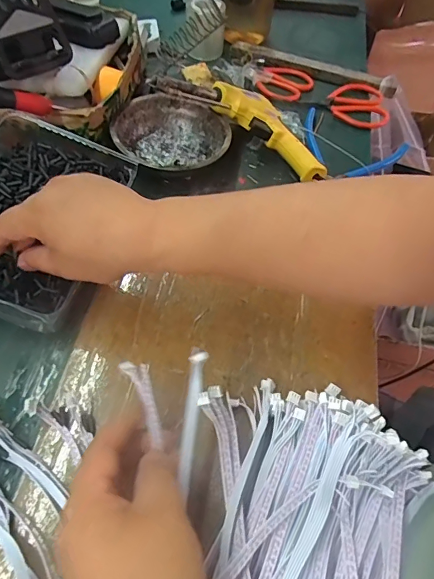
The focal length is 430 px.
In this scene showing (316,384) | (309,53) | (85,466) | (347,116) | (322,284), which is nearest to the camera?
(85,466)

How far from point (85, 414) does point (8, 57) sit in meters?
0.323

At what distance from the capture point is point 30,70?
39.8cm

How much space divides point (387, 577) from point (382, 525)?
0.029 m

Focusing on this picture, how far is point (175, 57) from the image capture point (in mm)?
600

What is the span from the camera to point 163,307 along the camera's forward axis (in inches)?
15.32

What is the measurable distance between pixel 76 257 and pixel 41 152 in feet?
0.546

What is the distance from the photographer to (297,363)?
1.212 ft

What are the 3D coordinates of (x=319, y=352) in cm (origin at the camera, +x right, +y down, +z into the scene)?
(9.1, 5.6, 37.7)

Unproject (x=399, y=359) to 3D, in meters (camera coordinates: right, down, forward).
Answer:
(0.369, 0.142, 0.861)

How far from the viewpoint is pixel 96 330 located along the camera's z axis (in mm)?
376

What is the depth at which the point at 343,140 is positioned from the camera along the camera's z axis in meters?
0.543

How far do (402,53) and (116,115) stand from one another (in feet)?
4.354

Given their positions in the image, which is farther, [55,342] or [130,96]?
[130,96]

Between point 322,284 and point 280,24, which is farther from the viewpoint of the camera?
point 280,24

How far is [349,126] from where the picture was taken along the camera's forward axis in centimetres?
54.9

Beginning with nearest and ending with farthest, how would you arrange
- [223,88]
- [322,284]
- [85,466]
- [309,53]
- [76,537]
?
[76,537]
[85,466]
[322,284]
[223,88]
[309,53]

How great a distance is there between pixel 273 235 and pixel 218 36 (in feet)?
1.468

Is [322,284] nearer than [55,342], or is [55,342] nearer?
[322,284]

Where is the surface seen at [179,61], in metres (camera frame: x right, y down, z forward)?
(-0.052, -0.321, 0.598)

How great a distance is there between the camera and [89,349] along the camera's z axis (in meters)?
0.366

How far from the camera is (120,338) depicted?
0.373 metres

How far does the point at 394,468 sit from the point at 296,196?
7.92 inches
